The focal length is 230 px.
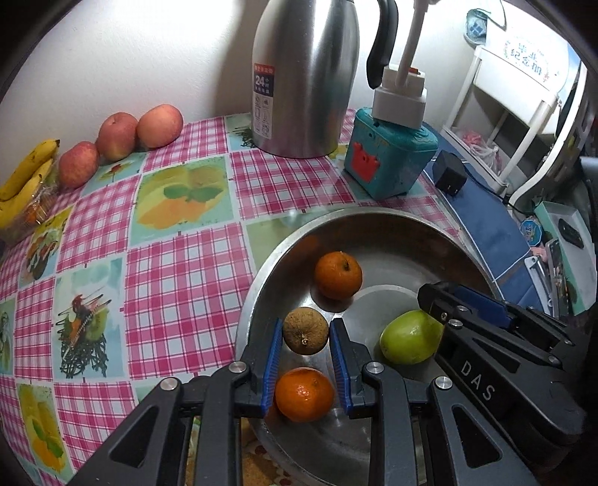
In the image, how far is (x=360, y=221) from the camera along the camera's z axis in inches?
7.56

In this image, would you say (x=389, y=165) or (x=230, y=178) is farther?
(x=230, y=178)

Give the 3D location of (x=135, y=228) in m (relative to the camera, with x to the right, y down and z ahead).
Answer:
(-0.178, -0.037, 0.194)

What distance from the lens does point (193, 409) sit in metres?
0.061

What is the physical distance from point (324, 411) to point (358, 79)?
19.97 inches

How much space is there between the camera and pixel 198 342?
155mm

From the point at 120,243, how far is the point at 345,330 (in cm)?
23.1

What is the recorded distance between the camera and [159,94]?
24.1 cm

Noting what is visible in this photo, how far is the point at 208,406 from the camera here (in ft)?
0.181

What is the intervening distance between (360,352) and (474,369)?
0.162 feet

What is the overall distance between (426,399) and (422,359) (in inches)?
3.63

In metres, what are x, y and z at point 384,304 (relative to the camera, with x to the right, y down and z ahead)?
(0.070, 0.035, 0.188)

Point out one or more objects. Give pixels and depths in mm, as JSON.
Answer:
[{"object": "black adapter", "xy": [450, 174], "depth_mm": 257}, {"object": "brown round fruit", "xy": [305, 331], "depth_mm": 113}, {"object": "steel thermos", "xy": [303, 75], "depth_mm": 182}, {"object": "orange", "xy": [305, 394], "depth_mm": 120}, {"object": "steel bowl", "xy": [262, 284], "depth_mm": 148}, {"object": "teal box", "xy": [389, 157], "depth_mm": 196}]

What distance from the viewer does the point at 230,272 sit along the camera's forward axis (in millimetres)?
186

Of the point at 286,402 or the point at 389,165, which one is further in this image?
the point at 389,165

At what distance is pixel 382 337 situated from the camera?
0.153 meters

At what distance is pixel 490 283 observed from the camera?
0.562 ft

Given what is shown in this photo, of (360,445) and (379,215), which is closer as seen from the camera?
(360,445)
